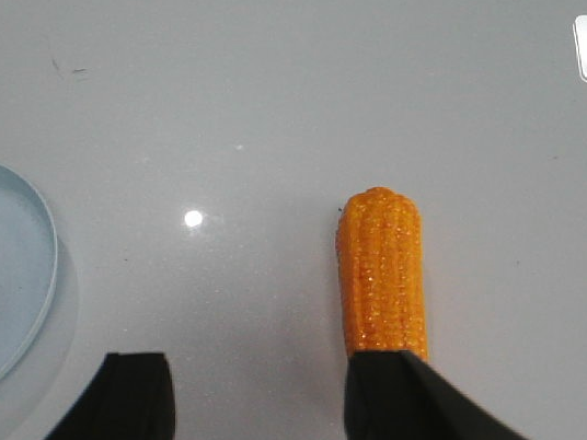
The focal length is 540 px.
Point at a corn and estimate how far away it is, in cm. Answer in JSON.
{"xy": [379, 253], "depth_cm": 28.9}
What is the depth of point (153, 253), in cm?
34.7
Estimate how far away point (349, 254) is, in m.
0.296
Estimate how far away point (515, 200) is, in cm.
34.4
